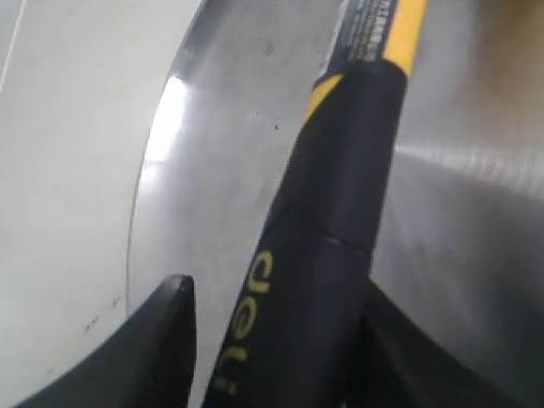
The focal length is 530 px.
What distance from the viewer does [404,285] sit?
15.1 centimetres

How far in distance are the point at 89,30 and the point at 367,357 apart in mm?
392

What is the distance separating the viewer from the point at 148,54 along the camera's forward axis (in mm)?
319

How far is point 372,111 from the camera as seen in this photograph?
9.7cm

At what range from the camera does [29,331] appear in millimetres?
346

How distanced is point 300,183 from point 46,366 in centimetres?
27.3

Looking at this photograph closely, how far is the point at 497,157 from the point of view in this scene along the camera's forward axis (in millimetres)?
139

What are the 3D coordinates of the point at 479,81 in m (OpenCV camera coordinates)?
(0.058, -0.034, 0.148)

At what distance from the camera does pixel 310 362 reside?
0.088 meters

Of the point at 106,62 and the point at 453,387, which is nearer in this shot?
the point at 453,387

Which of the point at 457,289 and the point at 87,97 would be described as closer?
the point at 457,289

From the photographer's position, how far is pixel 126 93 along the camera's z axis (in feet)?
1.081

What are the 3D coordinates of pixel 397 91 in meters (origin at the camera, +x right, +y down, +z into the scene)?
(0.024, -0.021, 0.100)

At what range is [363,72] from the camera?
9.8cm

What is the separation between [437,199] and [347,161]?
64 mm

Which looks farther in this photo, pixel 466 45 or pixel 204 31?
pixel 204 31

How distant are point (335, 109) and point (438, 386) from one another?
49mm

